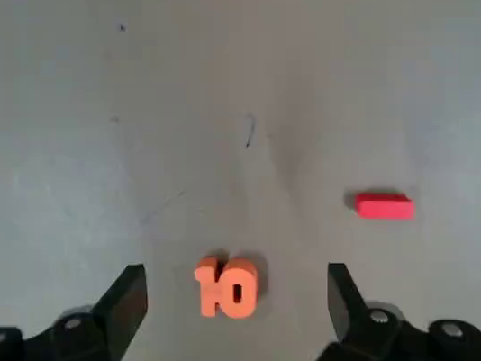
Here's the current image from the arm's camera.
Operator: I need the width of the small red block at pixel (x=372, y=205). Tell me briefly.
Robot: Looks like 1.5 cm.
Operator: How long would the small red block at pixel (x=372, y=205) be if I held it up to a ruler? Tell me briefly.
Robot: It comes to about 3.3 cm.
